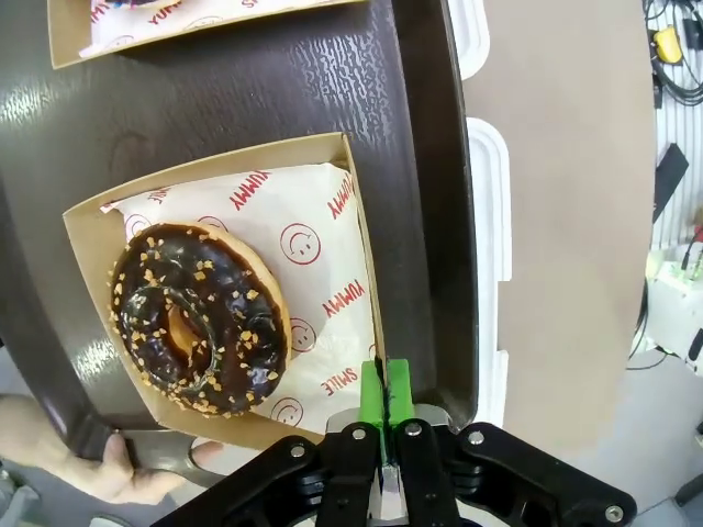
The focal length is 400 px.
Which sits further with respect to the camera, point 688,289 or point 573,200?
point 688,289

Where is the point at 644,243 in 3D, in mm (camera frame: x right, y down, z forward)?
(405, -36, 443)

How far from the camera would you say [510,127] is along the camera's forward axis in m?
0.38

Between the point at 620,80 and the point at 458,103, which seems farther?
the point at 620,80

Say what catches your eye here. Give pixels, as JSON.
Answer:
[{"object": "dark tray", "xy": [423, 165]}]

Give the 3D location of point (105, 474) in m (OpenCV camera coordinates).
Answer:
(-0.168, 0.141, 0.211)

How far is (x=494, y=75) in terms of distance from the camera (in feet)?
1.17

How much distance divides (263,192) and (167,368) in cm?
8.6

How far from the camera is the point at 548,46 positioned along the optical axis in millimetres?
345

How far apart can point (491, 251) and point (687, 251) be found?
524 mm

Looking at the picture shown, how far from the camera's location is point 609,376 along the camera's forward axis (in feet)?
1.74

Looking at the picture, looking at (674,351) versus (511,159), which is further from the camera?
(674,351)

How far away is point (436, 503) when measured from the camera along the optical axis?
0.232 ft

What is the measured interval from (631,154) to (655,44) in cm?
27.6

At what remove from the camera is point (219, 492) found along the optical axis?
0.267ft

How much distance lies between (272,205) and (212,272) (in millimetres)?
36

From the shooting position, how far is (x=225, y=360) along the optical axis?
15.3cm

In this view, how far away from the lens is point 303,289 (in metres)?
0.16
